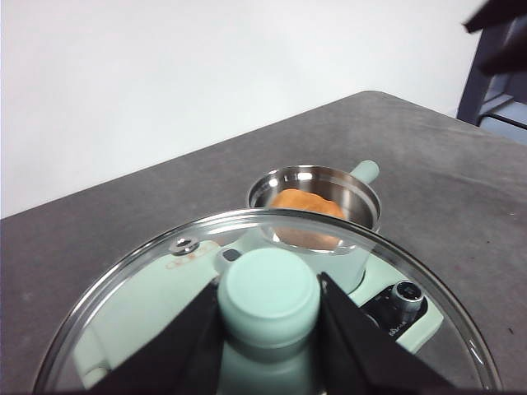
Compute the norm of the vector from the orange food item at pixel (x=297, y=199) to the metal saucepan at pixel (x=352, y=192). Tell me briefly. About 74 mm apart.
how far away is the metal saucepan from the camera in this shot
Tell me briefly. I'd say 474 mm.
